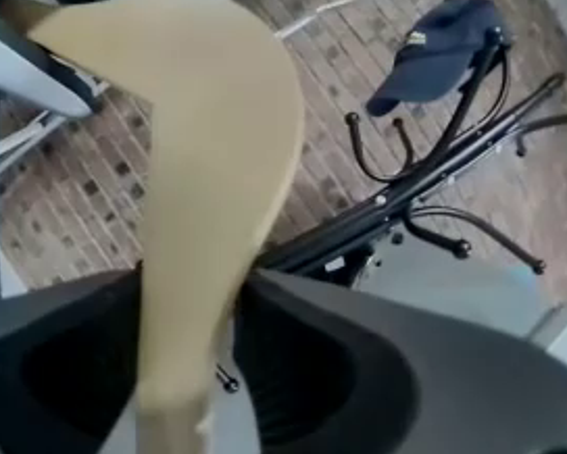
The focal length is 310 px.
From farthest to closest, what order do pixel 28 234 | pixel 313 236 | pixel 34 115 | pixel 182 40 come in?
pixel 28 234
pixel 34 115
pixel 313 236
pixel 182 40

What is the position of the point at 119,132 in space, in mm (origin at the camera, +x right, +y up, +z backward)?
(-456, 247, -780)

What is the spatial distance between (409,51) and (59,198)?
96.0cm

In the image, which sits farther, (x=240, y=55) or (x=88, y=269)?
(x=88, y=269)

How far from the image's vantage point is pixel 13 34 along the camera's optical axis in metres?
0.071

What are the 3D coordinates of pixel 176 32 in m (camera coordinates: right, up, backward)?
(-0.035, 0.065, -0.088)

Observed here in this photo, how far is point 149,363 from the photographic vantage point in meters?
0.095

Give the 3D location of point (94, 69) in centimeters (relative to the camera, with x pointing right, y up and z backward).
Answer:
(-6.8, 5.4, -9.0)

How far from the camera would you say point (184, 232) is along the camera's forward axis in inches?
3.70

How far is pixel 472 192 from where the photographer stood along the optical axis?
101.8 cm

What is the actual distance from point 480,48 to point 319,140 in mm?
546

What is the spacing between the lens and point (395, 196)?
0.432 m

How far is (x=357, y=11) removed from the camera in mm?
786

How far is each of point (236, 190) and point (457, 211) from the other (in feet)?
1.445

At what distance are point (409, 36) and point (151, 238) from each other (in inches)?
17.65

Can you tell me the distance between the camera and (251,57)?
0.090 m

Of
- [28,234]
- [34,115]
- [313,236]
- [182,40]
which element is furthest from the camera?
[28,234]

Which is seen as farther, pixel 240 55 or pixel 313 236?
pixel 313 236

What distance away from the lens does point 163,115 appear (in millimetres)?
91

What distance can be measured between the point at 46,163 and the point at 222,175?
0.967 meters

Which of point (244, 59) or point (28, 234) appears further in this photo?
point (28, 234)

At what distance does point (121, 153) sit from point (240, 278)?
85.4 centimetres

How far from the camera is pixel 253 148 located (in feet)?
0.306
